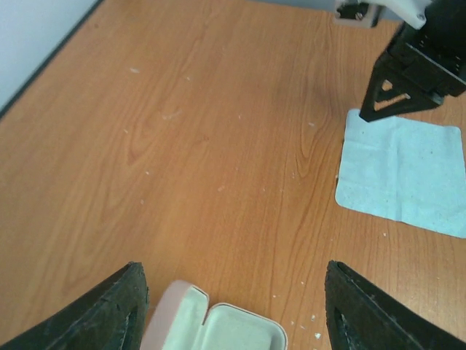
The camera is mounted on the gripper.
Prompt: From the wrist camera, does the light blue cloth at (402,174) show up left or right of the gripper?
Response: right

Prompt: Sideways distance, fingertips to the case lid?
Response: 2.0 cm to the left

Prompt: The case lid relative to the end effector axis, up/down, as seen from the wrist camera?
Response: 14.5 cm down

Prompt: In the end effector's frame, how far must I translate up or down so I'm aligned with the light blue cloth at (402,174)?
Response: 5.9 cm down

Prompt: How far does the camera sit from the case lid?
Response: 23.5 cm

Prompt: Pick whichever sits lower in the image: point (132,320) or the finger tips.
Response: point (132,320)

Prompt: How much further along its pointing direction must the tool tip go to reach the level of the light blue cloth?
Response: 21.7 cm

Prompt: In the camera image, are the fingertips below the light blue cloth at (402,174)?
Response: yes

